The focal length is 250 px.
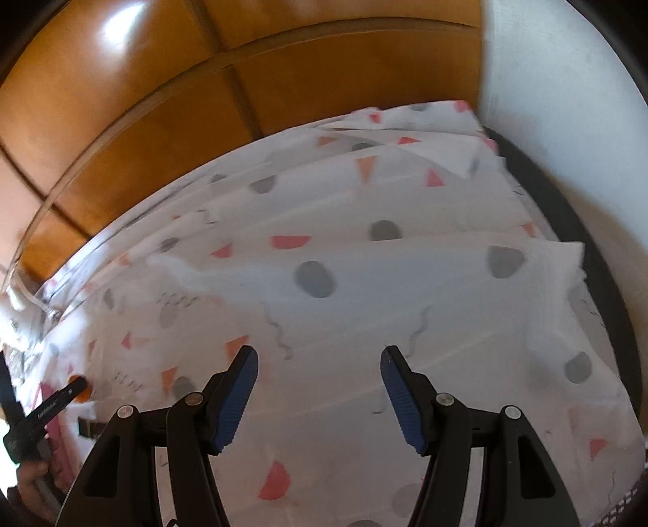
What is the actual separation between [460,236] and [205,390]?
0.549 ft

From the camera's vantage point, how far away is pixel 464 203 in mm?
210

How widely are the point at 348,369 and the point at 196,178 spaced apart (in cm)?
31.8

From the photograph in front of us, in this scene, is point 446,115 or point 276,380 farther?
point 446,115

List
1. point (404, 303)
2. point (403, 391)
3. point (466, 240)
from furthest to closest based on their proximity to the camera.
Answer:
point (404, 303), point (466, 240), point (403, 391)

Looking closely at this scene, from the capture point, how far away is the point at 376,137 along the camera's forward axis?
240 mm

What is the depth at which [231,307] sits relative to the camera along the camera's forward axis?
21.9 cm

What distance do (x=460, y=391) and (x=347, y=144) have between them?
0.276m

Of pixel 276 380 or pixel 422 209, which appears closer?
pixel 276 380

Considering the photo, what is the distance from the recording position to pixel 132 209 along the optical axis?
0.309 m

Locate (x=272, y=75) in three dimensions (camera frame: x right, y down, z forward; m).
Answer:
(-0.057, -0.257, 0.225)

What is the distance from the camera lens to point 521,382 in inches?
5.16

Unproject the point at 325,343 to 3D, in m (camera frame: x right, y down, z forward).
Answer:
(0.005, 0.046, 0.184)

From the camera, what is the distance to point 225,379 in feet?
0.277

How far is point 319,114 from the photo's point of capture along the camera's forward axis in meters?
0.287

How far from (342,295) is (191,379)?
15.7 cm

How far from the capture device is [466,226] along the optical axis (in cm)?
20.4
